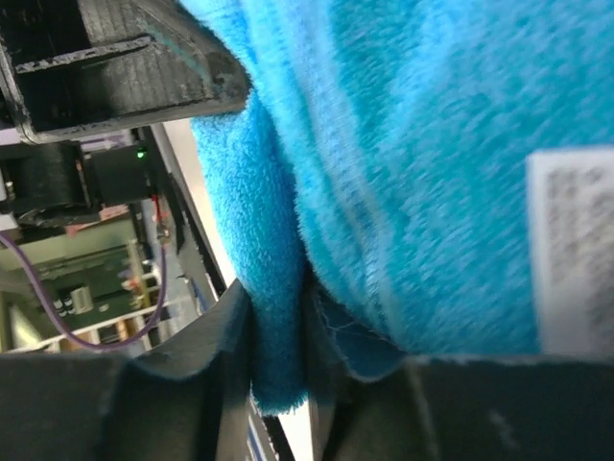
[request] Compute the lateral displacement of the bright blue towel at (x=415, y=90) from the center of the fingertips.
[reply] I'd say 2.7 cm right.
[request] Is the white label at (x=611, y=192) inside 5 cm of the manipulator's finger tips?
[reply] no
